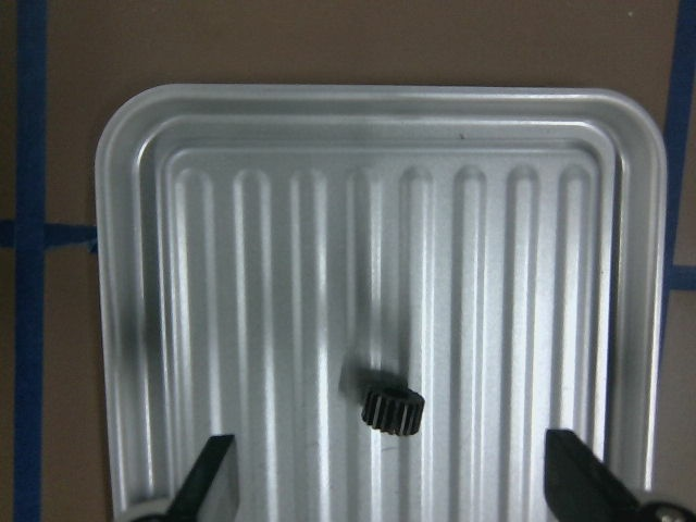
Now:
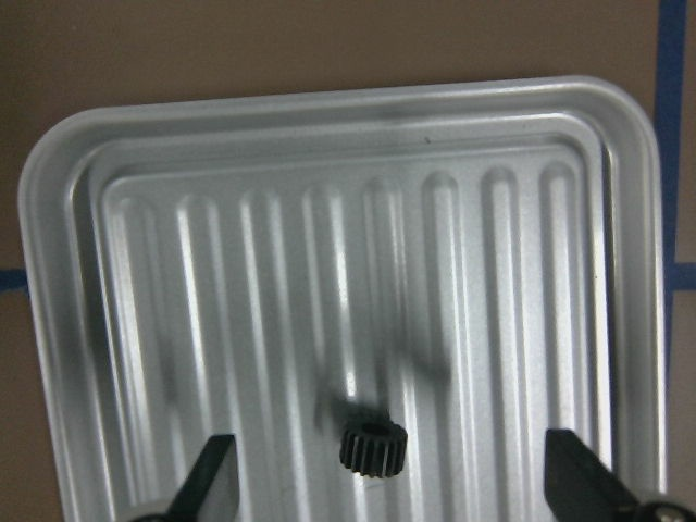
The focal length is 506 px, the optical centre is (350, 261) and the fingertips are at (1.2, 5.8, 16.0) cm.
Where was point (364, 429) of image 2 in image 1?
[385, 392]
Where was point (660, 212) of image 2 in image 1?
[664, 216]
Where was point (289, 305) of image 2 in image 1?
[327, 276]
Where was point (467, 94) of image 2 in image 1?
[499, 97]
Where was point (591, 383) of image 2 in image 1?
[590, 367]
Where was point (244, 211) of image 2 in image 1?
[293, 188]
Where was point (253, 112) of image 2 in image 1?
[310, 98]
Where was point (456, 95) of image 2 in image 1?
[489, 98]
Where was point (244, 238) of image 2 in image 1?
[291, 213]
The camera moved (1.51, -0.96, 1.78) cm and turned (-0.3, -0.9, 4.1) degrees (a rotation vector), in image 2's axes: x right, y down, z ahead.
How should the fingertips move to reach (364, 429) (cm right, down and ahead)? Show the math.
Same point in image 1: (385, 392)
Lens distortion: small
Corrected for the turn = (385, 392) rotated by (0.3, 0.9, -4.1) degrees = (402, 386)
Shift in y = 386 - 429 = -43 px
Pixels from centre = 386 - 261 = 125 px
Depth = (focal length · move down - pixels from centre · move ahead) / shift = (506 · (-0.96) - 125 · 1.78) / (-43) = (-485.76 - 222.5) / (-43) = -708.26 / (-43) = 16.5 cm
Right of the camera = (x - centre x) · depth / focal length = (364 - 350) · 16.5 / 506 = 0.5 cm
Down from the camera = (y - centre y) · depth / focal length = (429 - 261) · 16.5 / 506 = 5.5 cm
From the fingertips = (right, down, depth) - fingertips = (0.5, 5.5, 16.5) - (1.2, 5.8, 16.0) = (-0.7, -0.3, 0.5) cm
Between the fingers? maybe
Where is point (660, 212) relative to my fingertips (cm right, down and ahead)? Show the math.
Same point in image 1: (664, 216)
Lens distortion: small
Corrected for the turn = (664, 216) rotated by (0.3, 0.9, -4.1) degrees = (671, 190)
Shift in y = 190 - 212 = -22 px
Pixels from centre = 190 - 261 = -71 px
Depth = (focal length · move down - pixels from centre · move ahead) / shift = (506 · (-0.96) - (-71) · 1.78) / (-22) = (-485.76 - (-126.38)) / (-22) = -359.38 / (-22) = 16.3 cm
Right of the camera = (x - centre x) · depth / focal length = (660 - 350) · 16.3 / 506 = 10.0 cm
Down from the camera = (y - centre y) · depth / focal length = (212 - 261) · 16.3 / 506 = -1.6 cm
From the fingertips = (right, down, depth) - fingertips = (10.0, -1.6, 16.3) - (1.2, 5.8, 16.0) = (8.8, -7.4, 0.3) cm
Between the fingers? no
